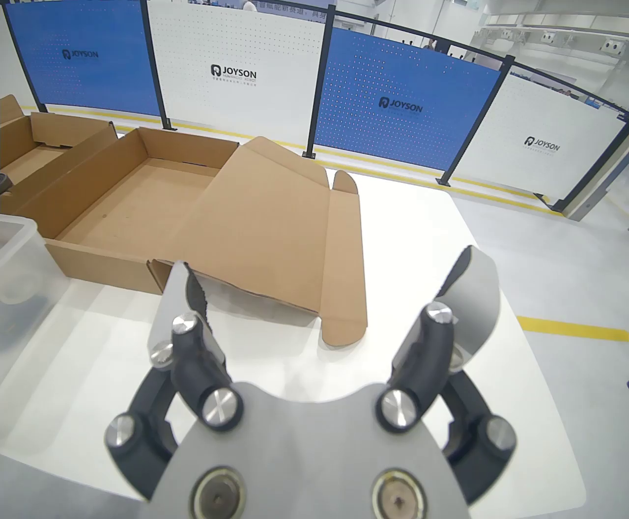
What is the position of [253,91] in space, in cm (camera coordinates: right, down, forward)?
(-55.4, -146.7, 212.6)

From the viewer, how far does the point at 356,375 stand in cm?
26.6

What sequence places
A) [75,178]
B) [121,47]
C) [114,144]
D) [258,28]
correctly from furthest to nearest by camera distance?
[121,47] > [258,28] > [114,144] > [75,178]

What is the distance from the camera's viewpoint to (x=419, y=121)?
215.1 centimetres

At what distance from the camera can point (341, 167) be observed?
7.714 feet

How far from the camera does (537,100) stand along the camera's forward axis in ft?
6.149

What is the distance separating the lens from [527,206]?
2.412 meters

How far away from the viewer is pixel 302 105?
2.183 m

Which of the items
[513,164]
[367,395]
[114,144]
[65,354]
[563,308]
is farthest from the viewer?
[513,164]

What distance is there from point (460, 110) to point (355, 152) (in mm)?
998

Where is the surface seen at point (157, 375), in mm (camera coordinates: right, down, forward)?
(-53, 43, 77)

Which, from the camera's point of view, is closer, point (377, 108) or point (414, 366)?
point (414, 366)

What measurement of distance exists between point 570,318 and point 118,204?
232.7cm

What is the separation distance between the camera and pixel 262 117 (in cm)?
229.9

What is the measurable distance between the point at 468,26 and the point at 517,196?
1.925 m

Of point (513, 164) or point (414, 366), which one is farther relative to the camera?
point (513, 164)

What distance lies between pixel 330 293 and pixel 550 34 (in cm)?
405.9

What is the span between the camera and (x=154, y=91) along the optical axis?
2.178m

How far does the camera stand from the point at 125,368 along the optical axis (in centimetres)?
23.3

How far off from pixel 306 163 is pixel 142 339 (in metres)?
0.430

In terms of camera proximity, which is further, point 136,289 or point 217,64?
point 217,64

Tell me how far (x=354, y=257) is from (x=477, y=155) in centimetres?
265.8

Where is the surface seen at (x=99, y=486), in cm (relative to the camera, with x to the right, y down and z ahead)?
(-17.9, 19.8, 16.8)
